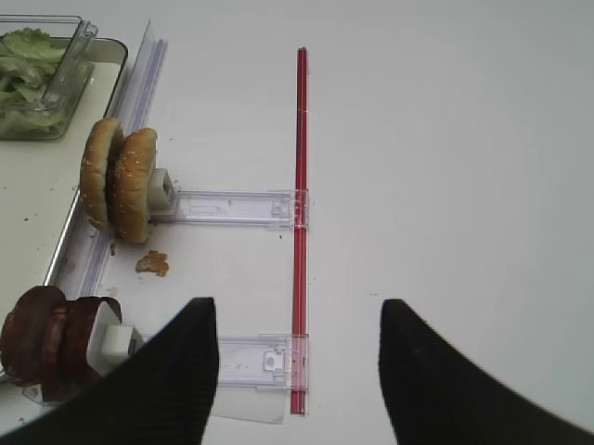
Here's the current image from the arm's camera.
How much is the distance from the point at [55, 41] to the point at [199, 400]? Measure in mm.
approx. 499 mm
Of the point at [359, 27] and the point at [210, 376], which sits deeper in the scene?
the point at [359, 27]
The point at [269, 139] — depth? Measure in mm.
approx. 453 mm
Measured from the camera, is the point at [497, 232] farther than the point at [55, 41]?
nope
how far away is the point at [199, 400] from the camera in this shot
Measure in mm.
approx. 101 mm
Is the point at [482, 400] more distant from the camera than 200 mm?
nope
